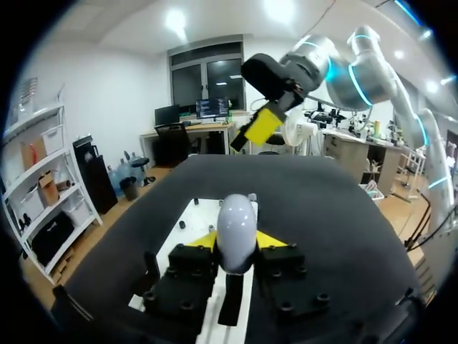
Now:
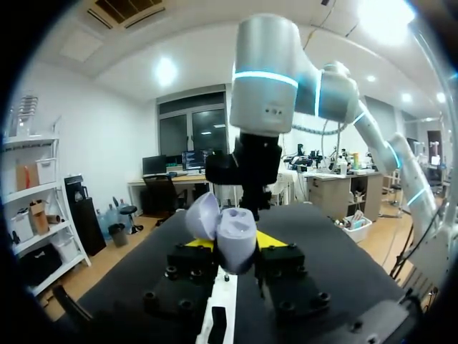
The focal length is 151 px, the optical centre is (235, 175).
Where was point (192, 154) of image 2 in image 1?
[207, 102]
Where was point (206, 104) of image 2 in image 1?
[222, 54]
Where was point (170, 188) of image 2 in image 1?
[184, 137]
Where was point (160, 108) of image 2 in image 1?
[172, 60]
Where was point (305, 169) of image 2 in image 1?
[324, 126]
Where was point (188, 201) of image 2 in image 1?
[202, 149]
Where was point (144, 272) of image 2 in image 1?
[147, 225]
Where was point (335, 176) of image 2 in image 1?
[354, 139]
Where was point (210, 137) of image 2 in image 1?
[226, 87]
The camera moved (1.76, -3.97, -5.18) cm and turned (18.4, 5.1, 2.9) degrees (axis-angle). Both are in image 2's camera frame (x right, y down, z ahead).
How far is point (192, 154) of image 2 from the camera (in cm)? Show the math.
Match in image 1: (207, 102)
Lens distortion: too large to triangulate
Estimated depth ≈ 253.7 cm
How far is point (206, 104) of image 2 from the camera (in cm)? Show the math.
Match in image 1: (222, 54)
Lens distortion: too large to triangulate
Estimated depth ≈ 291.7 cm
